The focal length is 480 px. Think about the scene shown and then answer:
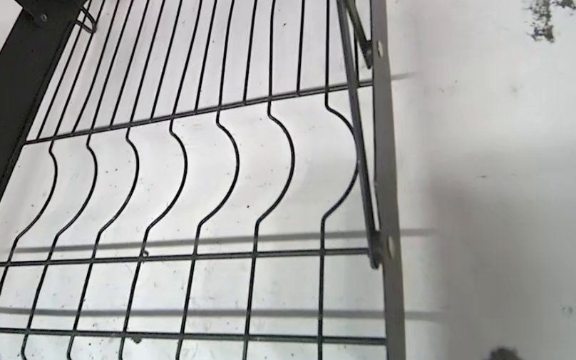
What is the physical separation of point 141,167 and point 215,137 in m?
0.054

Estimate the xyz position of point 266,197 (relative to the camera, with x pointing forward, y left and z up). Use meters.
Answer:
(0.275, 0.014, -0.007)

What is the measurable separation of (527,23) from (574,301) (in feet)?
0.472

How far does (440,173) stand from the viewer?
0.260m

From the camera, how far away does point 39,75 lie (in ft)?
1.180

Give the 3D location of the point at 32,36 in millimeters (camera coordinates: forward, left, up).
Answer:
(360, 209, 109)

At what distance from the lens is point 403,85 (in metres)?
0.289

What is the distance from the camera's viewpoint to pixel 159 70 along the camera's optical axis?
13.46 inches

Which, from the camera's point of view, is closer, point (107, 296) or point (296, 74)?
point (107, 296)

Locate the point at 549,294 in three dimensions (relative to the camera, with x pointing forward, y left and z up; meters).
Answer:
(0.224, -0.108, -0.042)

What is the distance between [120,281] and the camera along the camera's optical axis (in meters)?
0.279

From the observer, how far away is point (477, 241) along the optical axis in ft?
0.791

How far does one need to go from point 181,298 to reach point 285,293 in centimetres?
5.6

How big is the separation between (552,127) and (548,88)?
0.022 m

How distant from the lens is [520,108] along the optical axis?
0.855ft

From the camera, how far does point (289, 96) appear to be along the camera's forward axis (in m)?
0.280

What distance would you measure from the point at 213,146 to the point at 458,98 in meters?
0.144

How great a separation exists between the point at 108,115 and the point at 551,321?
286 millimetres

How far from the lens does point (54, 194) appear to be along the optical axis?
0.329 meters
